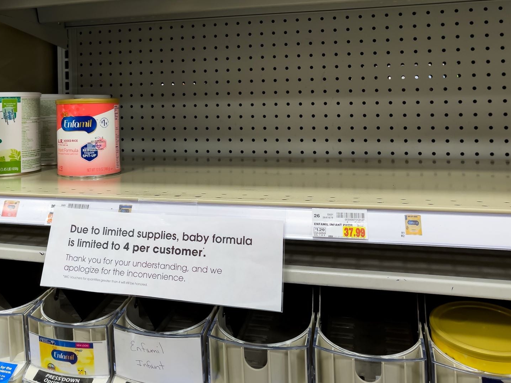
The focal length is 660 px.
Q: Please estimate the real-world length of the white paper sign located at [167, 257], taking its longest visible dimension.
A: 28.6 cm
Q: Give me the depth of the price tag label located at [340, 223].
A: 75.7 cm
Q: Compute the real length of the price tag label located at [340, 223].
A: 6.3 cm
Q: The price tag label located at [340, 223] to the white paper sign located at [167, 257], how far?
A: 21.0 cm
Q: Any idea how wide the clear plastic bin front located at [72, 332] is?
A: 13.6 cm
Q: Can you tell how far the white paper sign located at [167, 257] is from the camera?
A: 80.4 cm
